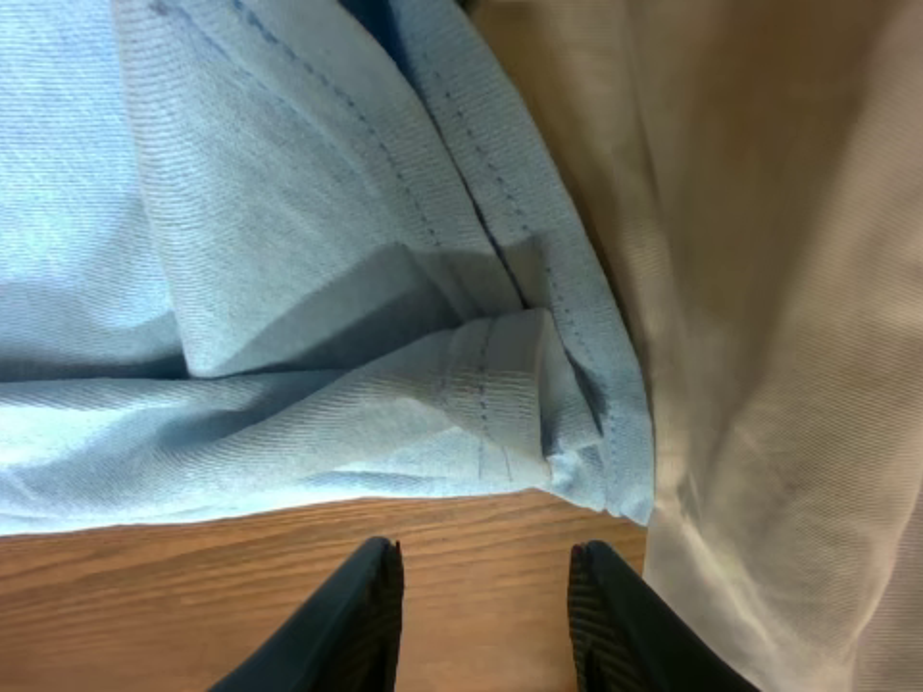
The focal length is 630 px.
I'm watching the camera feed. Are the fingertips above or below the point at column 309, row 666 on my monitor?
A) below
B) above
B
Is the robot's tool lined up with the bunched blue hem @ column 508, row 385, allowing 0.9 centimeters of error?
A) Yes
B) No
B
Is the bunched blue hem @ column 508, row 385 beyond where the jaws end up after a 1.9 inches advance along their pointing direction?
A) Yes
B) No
B
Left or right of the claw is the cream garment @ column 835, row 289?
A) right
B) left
A
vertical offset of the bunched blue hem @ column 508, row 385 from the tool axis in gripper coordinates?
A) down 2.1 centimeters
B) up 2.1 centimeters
B
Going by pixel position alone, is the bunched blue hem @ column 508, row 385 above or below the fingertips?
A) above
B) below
A
